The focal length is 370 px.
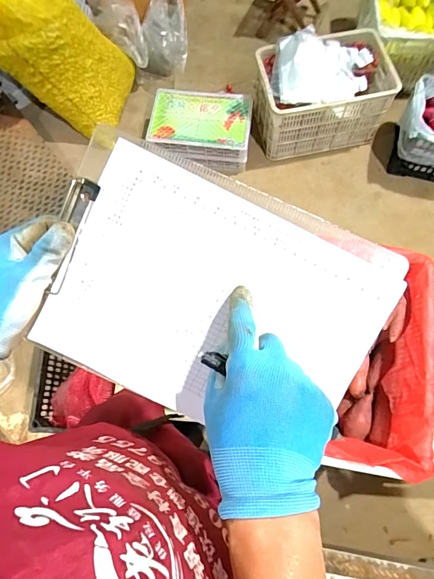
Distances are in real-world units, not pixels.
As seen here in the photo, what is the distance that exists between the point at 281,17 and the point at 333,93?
0.79 metres

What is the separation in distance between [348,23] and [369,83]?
0.56m

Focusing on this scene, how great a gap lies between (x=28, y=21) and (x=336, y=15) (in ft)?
5.19

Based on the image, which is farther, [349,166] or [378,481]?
[349,166]

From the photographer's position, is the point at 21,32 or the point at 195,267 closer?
the point at 195,267

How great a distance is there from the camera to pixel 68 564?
17.8 centimetres

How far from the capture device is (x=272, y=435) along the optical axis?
255 millimetres

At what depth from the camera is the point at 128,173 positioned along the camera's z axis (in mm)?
334

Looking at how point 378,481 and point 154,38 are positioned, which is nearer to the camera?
point 378,481

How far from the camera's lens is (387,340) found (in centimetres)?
96.8

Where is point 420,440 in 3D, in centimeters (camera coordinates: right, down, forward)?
(43.3, 32.0, 77.9)

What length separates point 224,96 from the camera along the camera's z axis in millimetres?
1654

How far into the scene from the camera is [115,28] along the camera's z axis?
170.6cm

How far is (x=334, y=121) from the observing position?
1.52m

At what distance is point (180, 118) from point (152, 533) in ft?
5.61

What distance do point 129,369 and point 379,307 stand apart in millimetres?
245

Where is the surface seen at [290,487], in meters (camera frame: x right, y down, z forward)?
(0.051, 0.135, 0.251)

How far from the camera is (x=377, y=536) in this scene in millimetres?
1239

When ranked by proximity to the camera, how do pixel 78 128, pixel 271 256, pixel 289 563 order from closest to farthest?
pixel 289 563
pixel 271 256
pixel 78 128

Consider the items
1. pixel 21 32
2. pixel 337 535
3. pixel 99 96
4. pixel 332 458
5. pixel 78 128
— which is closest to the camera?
pixel 332 458

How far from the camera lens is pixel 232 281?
34.3cm

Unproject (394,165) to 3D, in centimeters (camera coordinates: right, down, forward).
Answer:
(79.8, -55.8, 165.2)

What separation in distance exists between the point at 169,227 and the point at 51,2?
1.64 m
